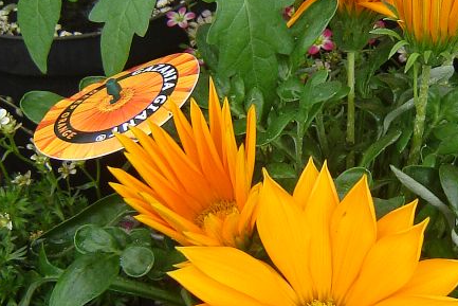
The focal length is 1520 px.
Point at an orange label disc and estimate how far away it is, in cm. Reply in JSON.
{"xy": [115, 108], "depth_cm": 49.9}
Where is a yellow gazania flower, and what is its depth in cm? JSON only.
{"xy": [319, 303], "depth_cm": 47.1}
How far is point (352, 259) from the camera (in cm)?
46.5
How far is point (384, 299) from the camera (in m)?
0.461
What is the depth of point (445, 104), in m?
0.542
